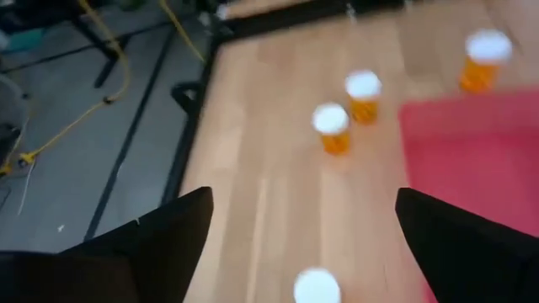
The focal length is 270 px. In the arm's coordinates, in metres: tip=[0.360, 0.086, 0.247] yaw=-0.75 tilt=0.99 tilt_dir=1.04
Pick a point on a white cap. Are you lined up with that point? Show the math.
White cap: pixel (317, 289)
Where the gripper would land, going straight down: (349, 292)
Gap right in the image ~ -0.026 m
Gap up in the image ~ -0.005 m
Image right, in the arm's axes = (cos(yaw), sin(yaw)) = (cos(-0.75), sin(-0.75)) = (0.732, -0.682)
Image up, in the arm's axes = (-sin(yaw), cos(yaw)) = (0.682, 0.732)
Move = gap right * image right + gap up * image up = -0.026 * (0.732, -0.682) + (-0.005) * (0.682, 0.732) = (-0.022, 0.014) m
Target = tip + move = (0.360, 0.086) + (-0.022, 0.014) = (0.338, 0.100) m
Distance to move = sqrt((-0.022)**2 + 0.014**2) = 0.026 m
Lined up (within 0.02 m)? 0.026 >= 0.02, so no
